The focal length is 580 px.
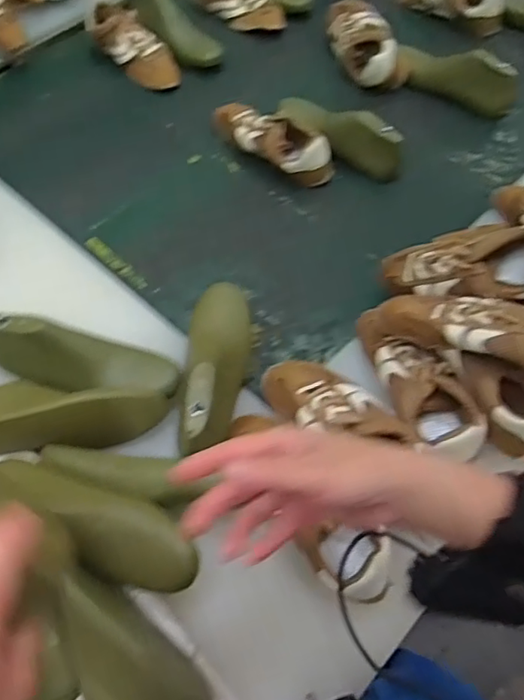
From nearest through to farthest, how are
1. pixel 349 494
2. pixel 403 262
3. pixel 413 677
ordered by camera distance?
pixel 349 494, pixel 413 677, pixel 403 262

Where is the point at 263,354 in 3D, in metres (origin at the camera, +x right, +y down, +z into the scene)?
(0.000, 0.008, 0.779)

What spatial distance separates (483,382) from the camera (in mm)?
631

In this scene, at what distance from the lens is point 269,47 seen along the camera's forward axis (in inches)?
46.46

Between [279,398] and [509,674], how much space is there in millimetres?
1045

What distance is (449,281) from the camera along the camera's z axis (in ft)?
2.212

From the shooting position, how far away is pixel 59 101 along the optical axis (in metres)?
0.970

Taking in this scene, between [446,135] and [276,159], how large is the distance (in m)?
0.396

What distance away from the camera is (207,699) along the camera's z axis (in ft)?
1.639

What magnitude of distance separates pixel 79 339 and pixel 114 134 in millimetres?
474

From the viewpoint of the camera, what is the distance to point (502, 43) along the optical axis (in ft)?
4.361

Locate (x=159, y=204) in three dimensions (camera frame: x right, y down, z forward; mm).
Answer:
(-169, -237, 941)

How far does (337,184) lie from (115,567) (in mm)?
702

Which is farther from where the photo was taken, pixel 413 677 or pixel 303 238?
pixel 303 238

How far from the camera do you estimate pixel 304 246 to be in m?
0.870

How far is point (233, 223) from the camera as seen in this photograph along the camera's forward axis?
0.922 m

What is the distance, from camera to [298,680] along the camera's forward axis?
0.528m

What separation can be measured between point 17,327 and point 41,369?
0.052 metres

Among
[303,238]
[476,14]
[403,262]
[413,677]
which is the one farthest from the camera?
[476,14]

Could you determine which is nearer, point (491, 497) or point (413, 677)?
point (491, 497)

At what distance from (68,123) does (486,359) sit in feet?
2.477

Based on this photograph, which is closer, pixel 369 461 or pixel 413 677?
pixel 369 461

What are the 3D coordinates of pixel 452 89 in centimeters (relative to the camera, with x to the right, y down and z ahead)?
(33.3, -45.8, 106.8)
